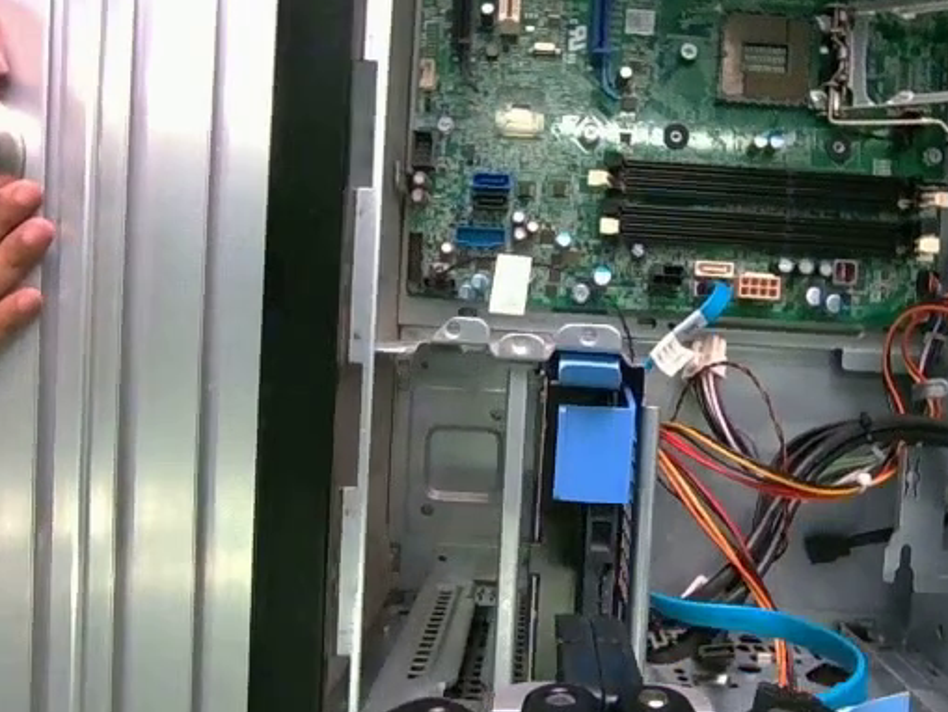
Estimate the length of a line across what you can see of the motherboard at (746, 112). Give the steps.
True span ≈ 23.8 cm
Opposite edges: (414, 103), (944, 118)
Span in the image = sqrt((944 - 414)^2 + (118 - 103)^2) = 530 px
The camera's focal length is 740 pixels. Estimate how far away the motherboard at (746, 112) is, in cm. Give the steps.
Depth = focal length * true span / span in the image = 740 * 23.8 / 530 = 33.2 cm
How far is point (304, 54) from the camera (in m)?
0.179
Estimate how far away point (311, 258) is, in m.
0.181
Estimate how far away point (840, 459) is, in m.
0.335
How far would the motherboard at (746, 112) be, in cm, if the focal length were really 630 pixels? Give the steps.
Depth = focal length * true span / span in the image = 630 * 23.8 / 530 = 28.3 cm
